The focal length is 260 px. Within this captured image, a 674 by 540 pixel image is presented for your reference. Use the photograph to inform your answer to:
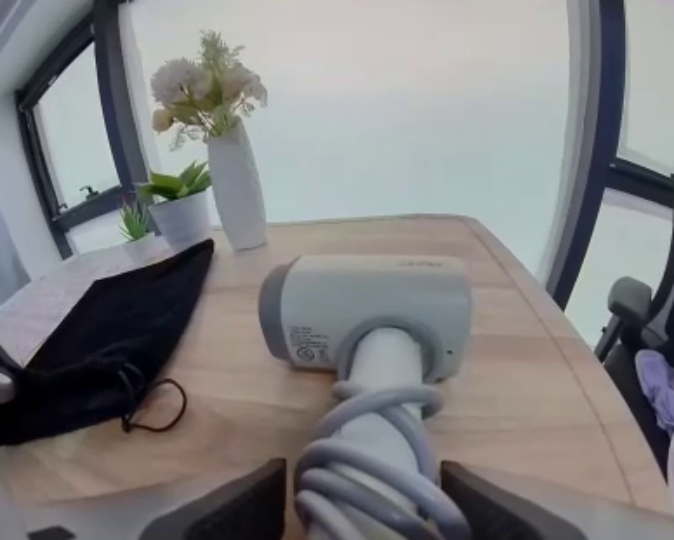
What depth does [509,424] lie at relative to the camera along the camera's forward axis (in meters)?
0.110

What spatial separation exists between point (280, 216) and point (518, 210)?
859 mm

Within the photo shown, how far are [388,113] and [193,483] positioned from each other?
3.117 feet

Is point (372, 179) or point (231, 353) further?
point (372, 179)

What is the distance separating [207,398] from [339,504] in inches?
5.46

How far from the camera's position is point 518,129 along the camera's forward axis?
71.2cm

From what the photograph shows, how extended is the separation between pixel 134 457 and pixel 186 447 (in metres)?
0.039

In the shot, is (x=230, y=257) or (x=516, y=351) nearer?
(x=516, y=351)

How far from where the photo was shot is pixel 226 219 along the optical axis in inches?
16.29

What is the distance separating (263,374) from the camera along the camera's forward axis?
0.558 feet

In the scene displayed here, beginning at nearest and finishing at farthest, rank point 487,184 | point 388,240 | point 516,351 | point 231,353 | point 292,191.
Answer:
point 516,351
point 231,353
point 388,240
point 487,184
point 292,191

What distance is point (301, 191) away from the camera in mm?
967

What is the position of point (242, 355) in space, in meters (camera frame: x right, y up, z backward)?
(-0.075, -0.064, -0.192)

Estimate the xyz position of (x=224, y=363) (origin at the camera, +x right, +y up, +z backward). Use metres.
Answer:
(-0.087, -0.068, -0.184)

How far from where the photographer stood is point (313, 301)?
13.3 cm

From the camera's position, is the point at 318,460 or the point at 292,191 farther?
the point at 292,191

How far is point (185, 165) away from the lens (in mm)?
1039

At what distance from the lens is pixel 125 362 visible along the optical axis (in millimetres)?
167

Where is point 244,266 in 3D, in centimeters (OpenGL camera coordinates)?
(-13.0, 0.8, -36.5)

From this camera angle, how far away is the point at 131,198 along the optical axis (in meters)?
1.007

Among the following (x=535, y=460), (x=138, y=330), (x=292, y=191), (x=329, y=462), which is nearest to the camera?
(x=329, y=462)

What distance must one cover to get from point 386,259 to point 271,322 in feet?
0.238

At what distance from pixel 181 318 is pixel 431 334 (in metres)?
0.240
